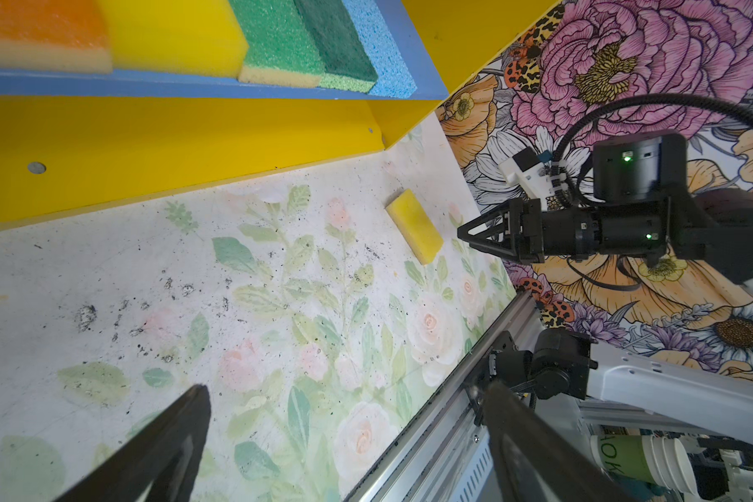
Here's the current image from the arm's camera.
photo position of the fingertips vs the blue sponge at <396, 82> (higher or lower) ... lower
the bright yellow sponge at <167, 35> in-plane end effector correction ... left by 9.0 cm, then up by 11.1 cm
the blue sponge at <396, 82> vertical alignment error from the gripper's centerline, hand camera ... up by 9.5 cm
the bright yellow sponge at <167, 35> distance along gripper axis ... 11.3 cm
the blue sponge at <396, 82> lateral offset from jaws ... right by 5.5 cm
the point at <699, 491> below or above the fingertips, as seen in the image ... below
